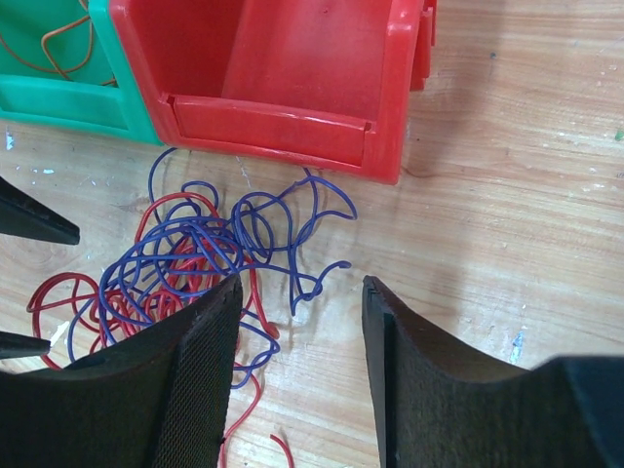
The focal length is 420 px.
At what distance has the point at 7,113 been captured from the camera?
0.783ft

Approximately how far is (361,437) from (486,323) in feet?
0.264

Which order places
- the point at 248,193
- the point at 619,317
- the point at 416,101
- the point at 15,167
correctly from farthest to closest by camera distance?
the point at 15,167 > the point at 248,193 > the point at 416,101 > the point at 619,317

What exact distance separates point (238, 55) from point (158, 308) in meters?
0.146

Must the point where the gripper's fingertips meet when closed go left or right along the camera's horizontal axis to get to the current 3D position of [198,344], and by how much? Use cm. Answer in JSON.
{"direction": "left", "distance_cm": 2.2}

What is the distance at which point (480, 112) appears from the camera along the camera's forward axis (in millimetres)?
197

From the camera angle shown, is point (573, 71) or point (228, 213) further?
point (228, 213)

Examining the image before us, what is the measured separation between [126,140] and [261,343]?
0.485 feet

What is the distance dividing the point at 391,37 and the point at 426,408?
116 mm

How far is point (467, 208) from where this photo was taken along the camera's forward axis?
195 millimetres

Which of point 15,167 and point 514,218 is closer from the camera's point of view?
point 514,218

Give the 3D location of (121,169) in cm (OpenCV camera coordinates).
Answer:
(-11.5, -3.9, 25.5)

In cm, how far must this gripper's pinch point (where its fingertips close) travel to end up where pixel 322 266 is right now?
6.5

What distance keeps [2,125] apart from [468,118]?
300mm

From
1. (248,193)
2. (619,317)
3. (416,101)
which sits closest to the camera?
(619,317)

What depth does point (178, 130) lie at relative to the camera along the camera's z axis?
19.8 centimetres

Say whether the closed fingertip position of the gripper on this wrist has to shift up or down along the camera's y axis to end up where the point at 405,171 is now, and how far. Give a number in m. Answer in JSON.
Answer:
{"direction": "up", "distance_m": 0.050}

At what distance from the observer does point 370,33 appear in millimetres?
214

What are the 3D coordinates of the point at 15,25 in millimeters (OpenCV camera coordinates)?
(-169, -119, 239)

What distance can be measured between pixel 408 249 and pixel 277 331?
0.079 metres

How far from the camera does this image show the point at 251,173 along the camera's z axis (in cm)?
22.9

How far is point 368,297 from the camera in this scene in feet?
0.417

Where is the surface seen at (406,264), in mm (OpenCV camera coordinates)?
(45, 15, 201)

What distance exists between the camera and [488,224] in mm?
192

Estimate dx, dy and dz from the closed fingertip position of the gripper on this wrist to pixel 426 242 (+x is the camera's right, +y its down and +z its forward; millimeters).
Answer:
(58, -15, 50)

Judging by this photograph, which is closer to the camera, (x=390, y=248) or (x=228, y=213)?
(x=390, y=248)

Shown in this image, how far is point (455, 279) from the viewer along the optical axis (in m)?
0.194
